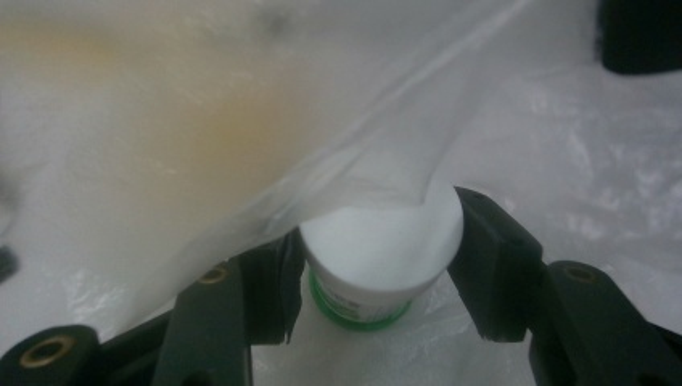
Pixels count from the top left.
Which is at a greater distance from the camera, the spot at <123, 272> or the spot at <333, 211>?
spot at <123, 272>
How big is the depth gap between the spot at <542, 184> and the spot at <452, 225> (mm)? A rough figure will do.
77
Looking at this photo, what's the depth of the spot at <23, 153> (mm)? A rough figure will do.
148
Identify the one closer to the camera: the spot at <95, 150> or the spot at <47, 285>.
spot at <47, 285>
how far is it the spot at <452, 225> to the spot at <95, 150>
[mm] A rough figure will do.
152
How far are the spot at <333, 211> and the spot at <542, 184> from each other (mm)? A rough figure will do.
117
